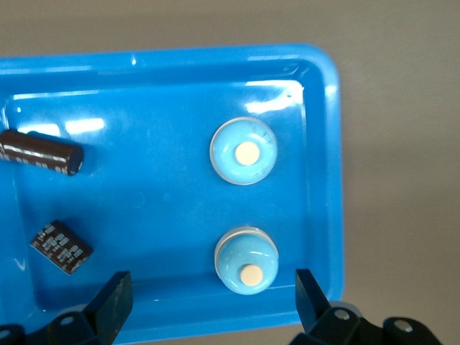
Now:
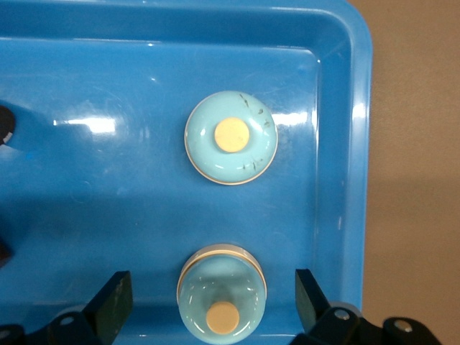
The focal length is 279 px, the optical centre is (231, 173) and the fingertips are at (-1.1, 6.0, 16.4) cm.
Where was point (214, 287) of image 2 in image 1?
[242, 256]
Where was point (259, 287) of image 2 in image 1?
[272, 253]
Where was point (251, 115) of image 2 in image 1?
[259, 137]
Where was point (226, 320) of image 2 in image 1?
[253, 276]
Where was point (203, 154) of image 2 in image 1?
[227, 167]
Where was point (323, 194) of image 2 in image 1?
[312, 182]
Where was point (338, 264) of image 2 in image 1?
[326, 228]
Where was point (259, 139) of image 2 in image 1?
[265, 153]
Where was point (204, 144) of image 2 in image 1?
[227, 160]
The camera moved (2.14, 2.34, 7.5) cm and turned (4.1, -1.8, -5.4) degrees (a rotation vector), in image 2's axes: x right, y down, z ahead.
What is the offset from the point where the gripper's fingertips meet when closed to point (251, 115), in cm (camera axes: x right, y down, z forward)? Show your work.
In image 1: (259, 137)
Lens distortion: small
Without the rotation = (259, 137) rotated by (-4.1, 1.8, 5.4) degrees = (270, 160)
Disparity in y = 160 - 115 = 45 px
Pixels from centre = 160 - 173 = -13 px
Depth = (focal length * move down - pixels from centre * move ahead) / disparity = (279 * 2.34 - (-13) * 7.5) / 45 = (652.86 - (-97.5)) / 45 = 750.36 / 45 = 16.7 cm
Right of the camera = (x - centre x) * depth / focal length = (251 - 231) * 16.7 / 279 = 1.2 cm
Down from the camera = (y - centre y) * depth / focal length = (115 - 173) * 16.7 / 279 = -3.5 cm
Offset = (right, down, depth) - fingertips = (1.2, -3.5, 16.7) - (-1.1, 6.0, 16.4) = (2.3, -9.5, 0.3) cm
Between the fingers? no
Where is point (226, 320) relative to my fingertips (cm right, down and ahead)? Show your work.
In image 1: (253, 276)
Lens distortion: small
Without the rotation = (253, 276) rotated by (-4.1, 1.8, 5.4) degrees = (252, 302)
Disparity in x = 252 - 226 = 26 px
Pixels from centre = 252 - 231 = 21 px
Depth = (focal length * move right - pixels from centre * move ahead) / disparity = (279 * 2.14 - 21 * 7.5) / 26 = (597.06 - 157.5) / 26 = 439.56 / 26 = 16.9 cm
Right of the camera = (x - centre x) * depth / focal length = (226 - 231) * 16.9 / 279 = -0.3 cm
Down from the camera = (y - centre y) * depth / focal length = (320 - 173) * 16.9 / 279 = 8.9 cm
Offset = (right, down, depth) - fingertips = (-0.3, 8.9, 16.9) - (-1.1, 6.0, 16.4) = (0.8, 2.9, 0.5) cm
Between the fingers? no
